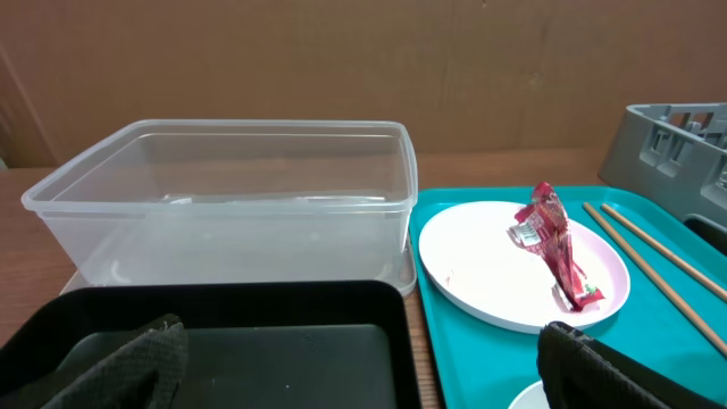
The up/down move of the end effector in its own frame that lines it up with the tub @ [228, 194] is 5 in down.
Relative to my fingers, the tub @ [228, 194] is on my left.
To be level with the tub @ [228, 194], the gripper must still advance 14 in.
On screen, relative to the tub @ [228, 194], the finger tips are lower.
